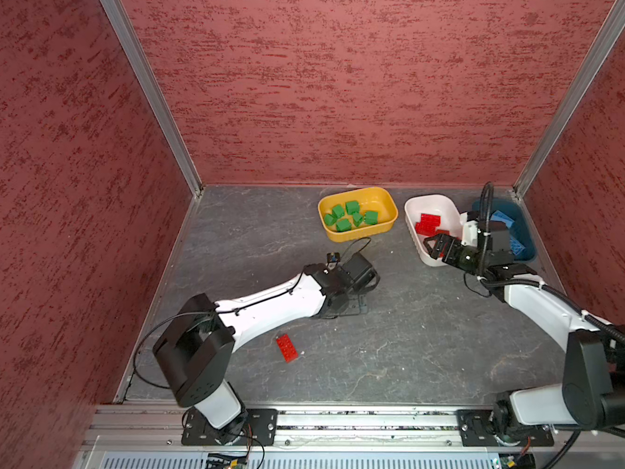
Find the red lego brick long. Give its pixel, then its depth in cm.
(289, 352), 85.3 cm
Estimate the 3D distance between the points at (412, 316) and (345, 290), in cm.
38.7
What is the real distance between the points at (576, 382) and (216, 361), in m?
0.49
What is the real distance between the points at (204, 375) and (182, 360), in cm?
4.3
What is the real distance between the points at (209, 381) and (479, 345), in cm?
69.1
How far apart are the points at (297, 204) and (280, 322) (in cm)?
68.4
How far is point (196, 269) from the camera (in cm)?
103.0
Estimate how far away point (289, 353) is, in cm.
85.1
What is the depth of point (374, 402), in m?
0.80
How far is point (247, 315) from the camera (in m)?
0.48
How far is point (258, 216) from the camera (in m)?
1.16
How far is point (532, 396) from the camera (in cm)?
60.4
